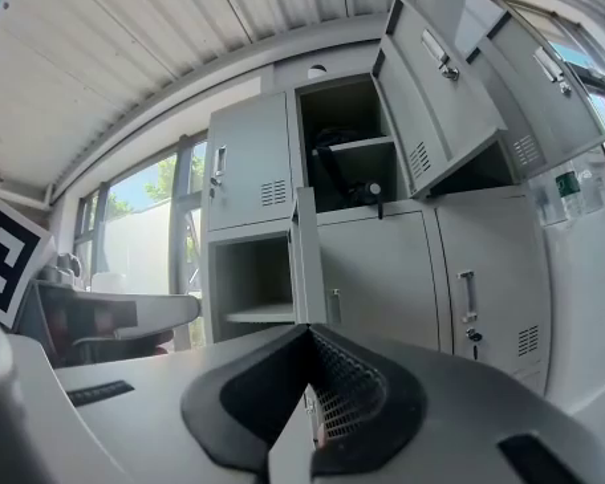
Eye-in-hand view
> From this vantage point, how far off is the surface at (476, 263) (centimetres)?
Around 33.9 centimetres.
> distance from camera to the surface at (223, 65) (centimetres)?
Around 108.2 centimetres.
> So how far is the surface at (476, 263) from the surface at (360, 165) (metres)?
Around 0.421 metres.
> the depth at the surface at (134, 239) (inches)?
Around 65.9 inches.
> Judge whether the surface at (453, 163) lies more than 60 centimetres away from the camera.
Nope.
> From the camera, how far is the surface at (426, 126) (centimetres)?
Around 30.1 centimetres.
